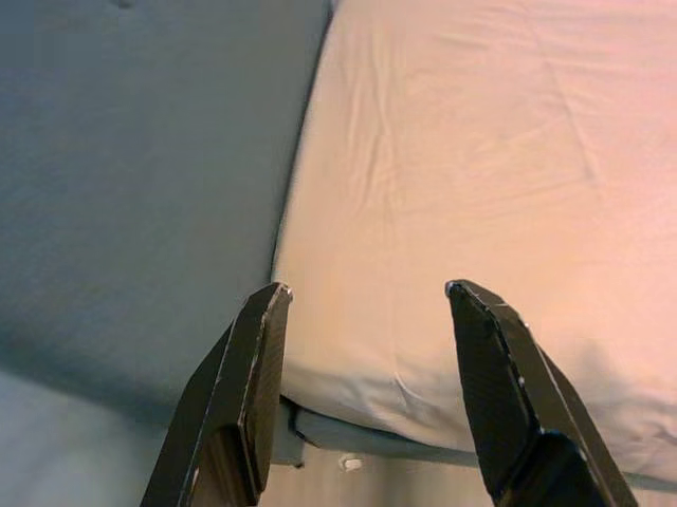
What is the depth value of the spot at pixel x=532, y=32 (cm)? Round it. Close to 69 centimetres.
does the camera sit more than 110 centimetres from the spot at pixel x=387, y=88 No.
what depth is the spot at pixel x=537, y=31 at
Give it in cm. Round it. Close to 69 centimetres.
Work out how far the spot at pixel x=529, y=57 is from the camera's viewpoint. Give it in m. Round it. About 0.65 metres from the camera.
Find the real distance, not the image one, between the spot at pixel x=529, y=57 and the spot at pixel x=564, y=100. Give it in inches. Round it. The distance is about 5 inches.
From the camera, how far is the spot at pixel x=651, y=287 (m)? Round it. Close to 0.42 metres.
